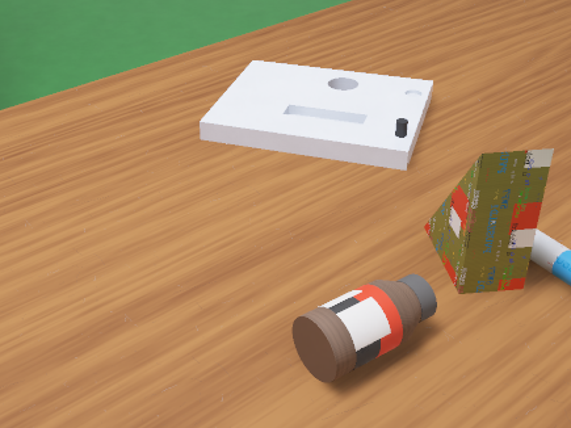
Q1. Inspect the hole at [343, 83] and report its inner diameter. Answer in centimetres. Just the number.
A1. 3.2

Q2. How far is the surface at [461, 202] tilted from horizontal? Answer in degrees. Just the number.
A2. 90

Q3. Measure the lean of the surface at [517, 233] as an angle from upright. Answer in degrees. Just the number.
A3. 0

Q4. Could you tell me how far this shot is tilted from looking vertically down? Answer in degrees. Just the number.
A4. 56

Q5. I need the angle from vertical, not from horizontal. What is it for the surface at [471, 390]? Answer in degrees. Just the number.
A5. 90

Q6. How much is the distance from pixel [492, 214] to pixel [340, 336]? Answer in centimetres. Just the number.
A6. 13.8

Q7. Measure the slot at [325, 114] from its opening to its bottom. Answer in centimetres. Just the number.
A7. 1.0

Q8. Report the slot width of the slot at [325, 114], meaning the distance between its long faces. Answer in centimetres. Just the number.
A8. 2.2

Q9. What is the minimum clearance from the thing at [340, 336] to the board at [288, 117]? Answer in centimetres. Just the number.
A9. 18.7

